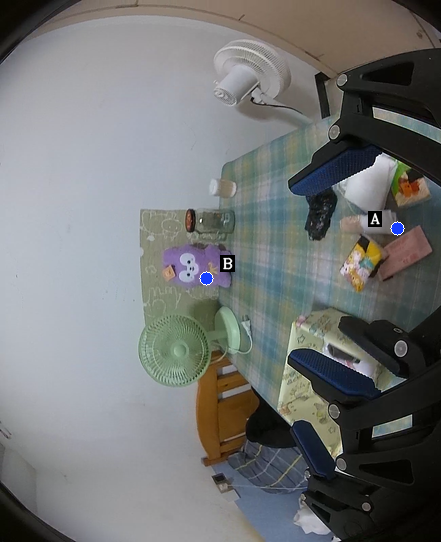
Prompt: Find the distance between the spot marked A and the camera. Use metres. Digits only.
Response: 0.21

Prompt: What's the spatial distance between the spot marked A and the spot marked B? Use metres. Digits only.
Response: 0.54

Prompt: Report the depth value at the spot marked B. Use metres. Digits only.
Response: 0.65

